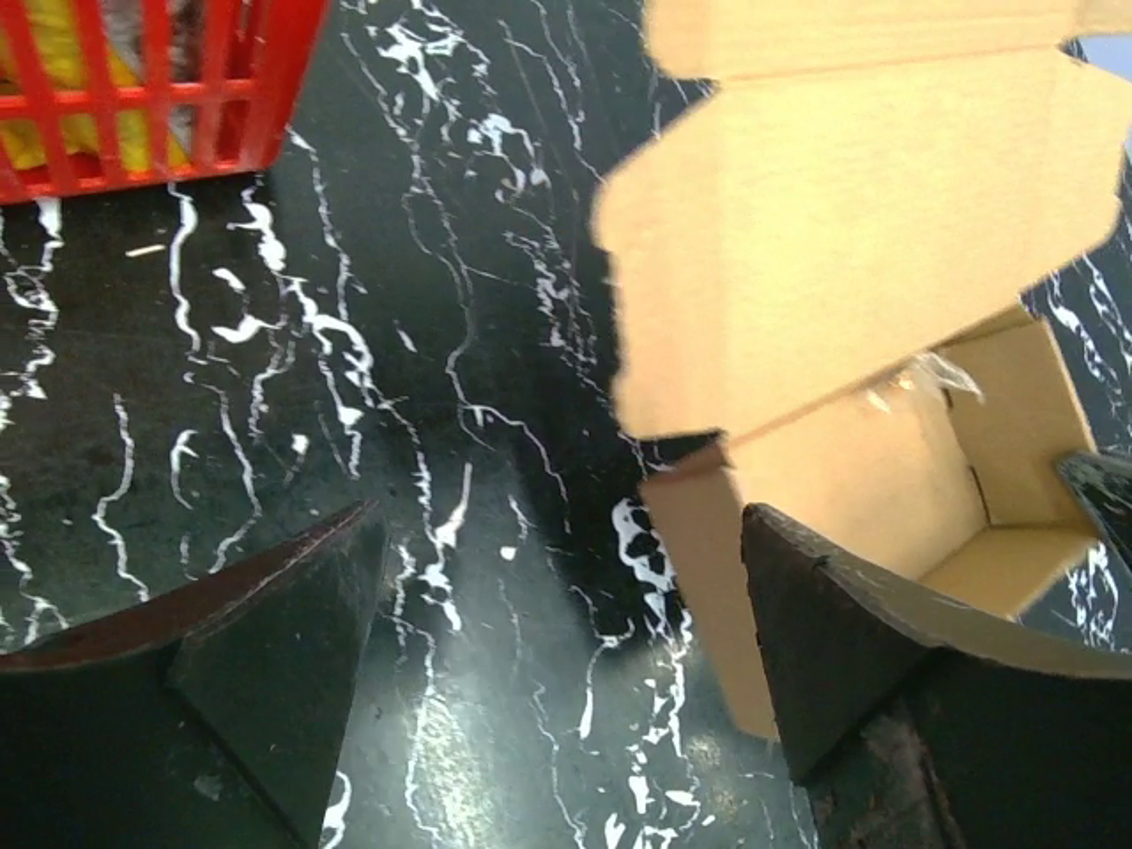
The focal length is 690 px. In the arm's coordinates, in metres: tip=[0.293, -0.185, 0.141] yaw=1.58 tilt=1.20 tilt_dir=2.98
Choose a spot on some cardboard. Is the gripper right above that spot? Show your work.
Cardboard: at (894, 160)
Spot straight below the gripper: (424, 570)
Gap right in the image ~ 0.088 m
Gap up in the image ~ 0.102 m
Image right, in the arm's axes = (cos(yaw), sin(yaw)) = (cos(1.58), sin(1.58)) = (-0.009, 1.000)
Image up, in the arm's axes = (-sin(yaw), cos(yaw)) = (-1.000, -0.009)
Move = gap right * image right + gap up * image up = 0.088 * (-0.009, 1.000) + 0.102 * (-1.000, -0.009) = (-0.103, 0.087) m
Goal = tip + move = (0.293, -0.185) + (-0.103, 0.087) = (0.190, -0.098) m
Distance to move = sqrt((-0.103)**2 + 0.087**2) = 0.135 m
Lined up (within 0.02 m)? 0.135 >= 0.02, so no
